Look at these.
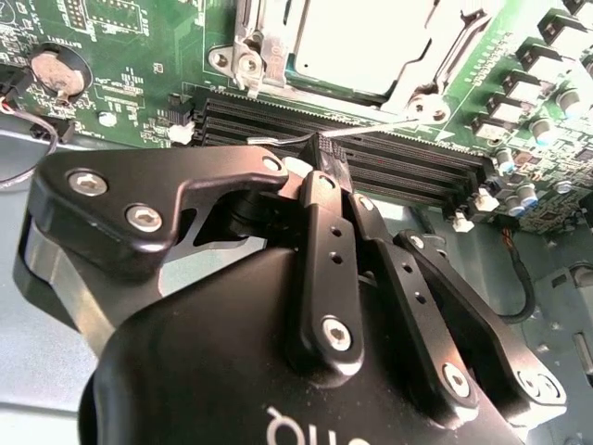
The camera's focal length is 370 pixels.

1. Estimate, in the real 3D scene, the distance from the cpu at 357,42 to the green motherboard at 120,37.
92 mm
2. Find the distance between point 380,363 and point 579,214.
192 mm
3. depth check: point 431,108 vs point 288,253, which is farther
Point 431,108
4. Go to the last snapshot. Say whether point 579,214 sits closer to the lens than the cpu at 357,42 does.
No
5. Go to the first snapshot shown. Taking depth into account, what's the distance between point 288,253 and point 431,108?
99 mm
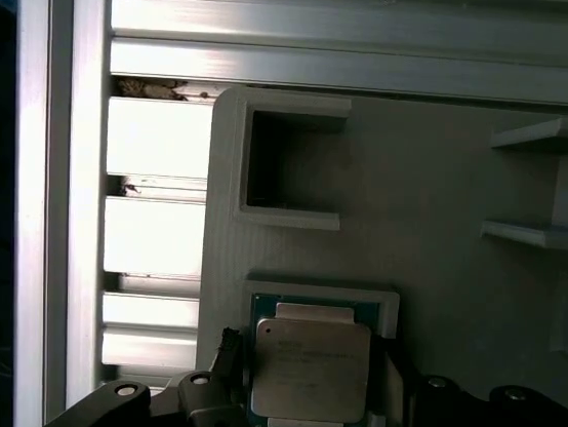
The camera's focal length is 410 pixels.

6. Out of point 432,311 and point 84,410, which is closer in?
Point 84,410
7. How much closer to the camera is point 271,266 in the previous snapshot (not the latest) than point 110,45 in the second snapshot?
75 mm
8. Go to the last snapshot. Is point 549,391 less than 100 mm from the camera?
No
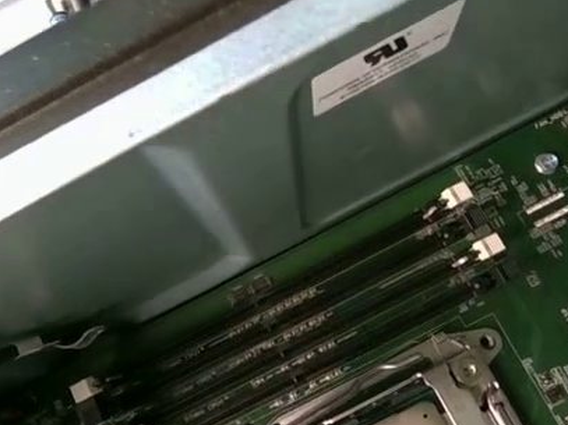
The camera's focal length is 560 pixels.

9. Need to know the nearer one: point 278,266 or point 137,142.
Point 137,142
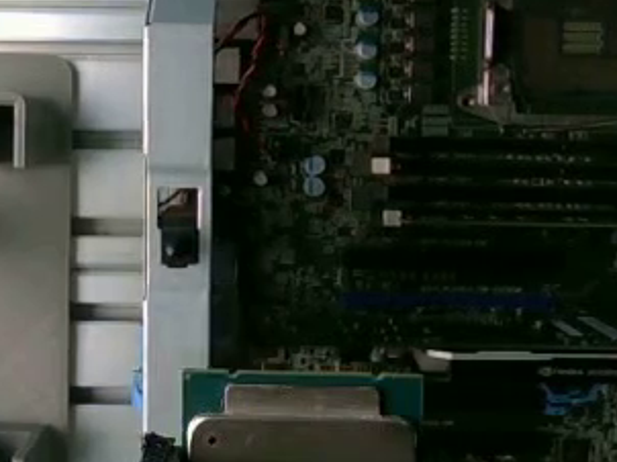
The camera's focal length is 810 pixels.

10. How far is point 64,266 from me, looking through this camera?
362 mm
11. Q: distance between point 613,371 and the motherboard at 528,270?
74 mm
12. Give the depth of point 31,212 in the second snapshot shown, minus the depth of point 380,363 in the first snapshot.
89 mm
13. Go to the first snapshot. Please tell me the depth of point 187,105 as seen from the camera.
153 mm
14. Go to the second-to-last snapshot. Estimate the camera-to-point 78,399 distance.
188 mm
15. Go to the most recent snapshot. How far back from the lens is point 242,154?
342 mm
